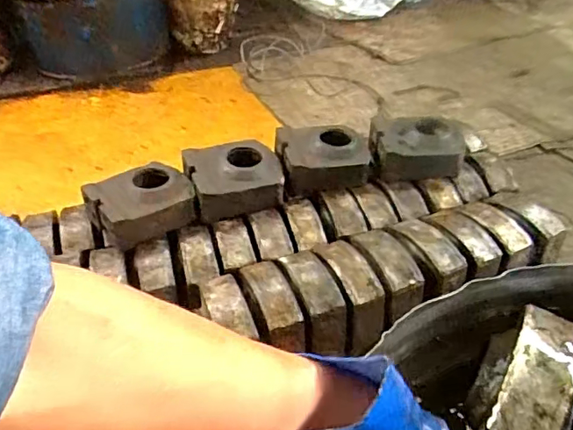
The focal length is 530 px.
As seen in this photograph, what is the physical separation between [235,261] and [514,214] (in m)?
0.558

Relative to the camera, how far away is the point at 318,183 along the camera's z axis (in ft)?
3.802

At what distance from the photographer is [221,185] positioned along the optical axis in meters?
1.058

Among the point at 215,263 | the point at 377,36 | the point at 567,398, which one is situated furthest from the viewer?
the point at 377,36

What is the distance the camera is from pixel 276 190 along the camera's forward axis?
3.495 feet

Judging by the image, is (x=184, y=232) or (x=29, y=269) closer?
(x=29, y=269)

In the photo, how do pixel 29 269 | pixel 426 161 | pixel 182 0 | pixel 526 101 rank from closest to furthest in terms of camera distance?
pixel 29 269
pixel 426 161
pixel 526 101
pixel 182 0

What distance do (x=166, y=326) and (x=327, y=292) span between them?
2.018 feet

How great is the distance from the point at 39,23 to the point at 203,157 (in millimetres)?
1325

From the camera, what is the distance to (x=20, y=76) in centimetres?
215.7

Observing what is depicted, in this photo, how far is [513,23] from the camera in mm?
2582

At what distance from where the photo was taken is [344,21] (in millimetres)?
2634

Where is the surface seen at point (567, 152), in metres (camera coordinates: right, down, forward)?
(0.866, -0.194, 1.630)

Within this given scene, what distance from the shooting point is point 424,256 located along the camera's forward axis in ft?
3.151

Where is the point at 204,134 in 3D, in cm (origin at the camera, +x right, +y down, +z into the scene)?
(-27.8, -27.4, 180.1)

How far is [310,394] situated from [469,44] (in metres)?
2.267

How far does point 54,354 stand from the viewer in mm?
261

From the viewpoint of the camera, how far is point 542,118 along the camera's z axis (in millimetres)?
1759

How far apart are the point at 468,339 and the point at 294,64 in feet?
5.710

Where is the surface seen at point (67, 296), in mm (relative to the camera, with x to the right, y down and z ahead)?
(-115, 43, 277)

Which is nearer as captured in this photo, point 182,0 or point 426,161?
point 426,161

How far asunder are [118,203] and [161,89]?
3.846 ft

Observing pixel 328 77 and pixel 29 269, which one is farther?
pixel 328 77
